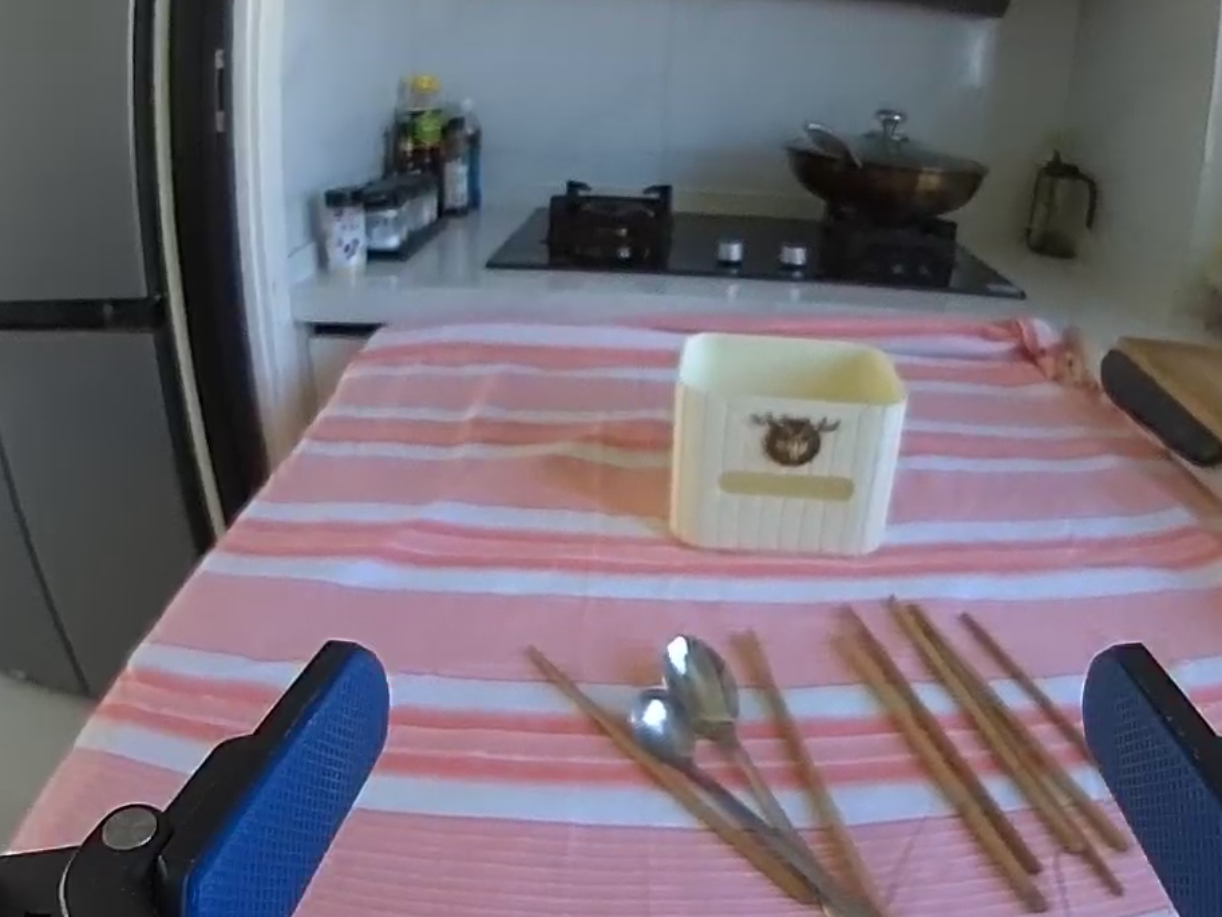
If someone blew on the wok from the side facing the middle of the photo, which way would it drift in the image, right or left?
right
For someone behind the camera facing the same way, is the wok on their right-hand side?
yes
